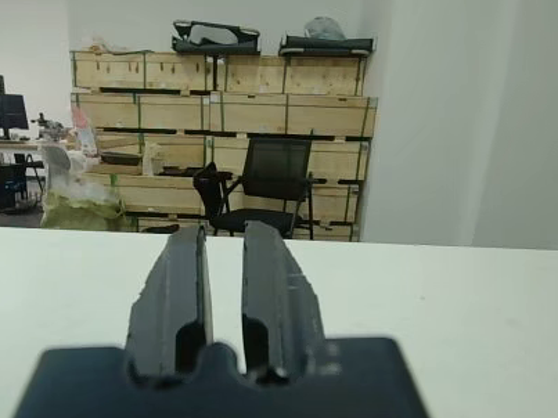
the office chair @ [269, 180] distance to camera: 2.38 m.
point [443, 136] distance to camera: 2.27 m.
point [2, 267] distance to camera: 0.48 m.
point [517, 321] distance to camera: 0.44 m.
point [510, 220] distance to camera: 2.27 m.
point [146, 111] distance to camera: 2.65 m.
point [369, 220] range from camera: 2.39 m.
